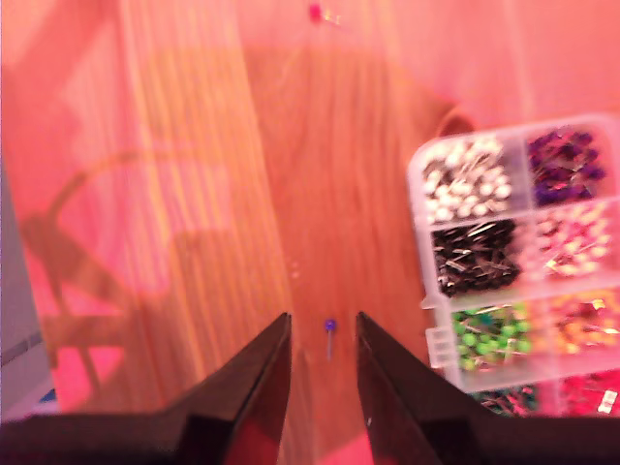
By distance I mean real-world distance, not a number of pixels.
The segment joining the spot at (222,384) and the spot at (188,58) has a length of 10.8 cm.
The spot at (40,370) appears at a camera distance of 15.0 cm.
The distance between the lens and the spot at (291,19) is 14.6 cm.
